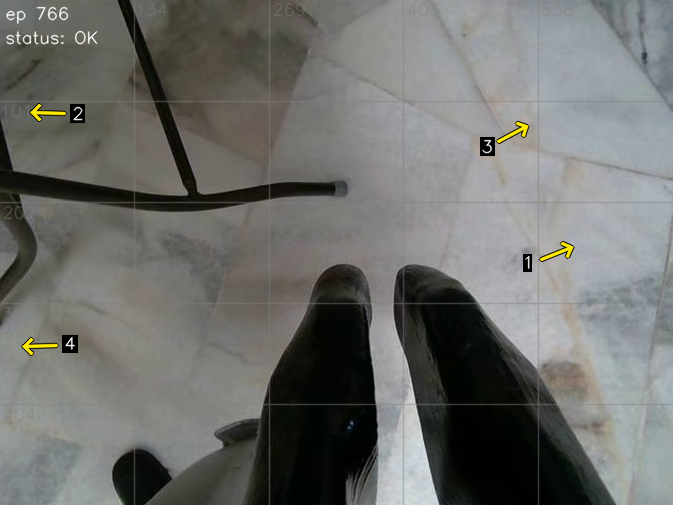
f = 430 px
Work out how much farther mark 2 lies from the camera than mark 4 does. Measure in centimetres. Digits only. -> 14
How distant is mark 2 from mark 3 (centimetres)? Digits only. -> 96
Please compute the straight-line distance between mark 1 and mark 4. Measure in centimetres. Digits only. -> 93
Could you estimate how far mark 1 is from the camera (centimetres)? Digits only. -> 68
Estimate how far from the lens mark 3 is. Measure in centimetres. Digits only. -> 74
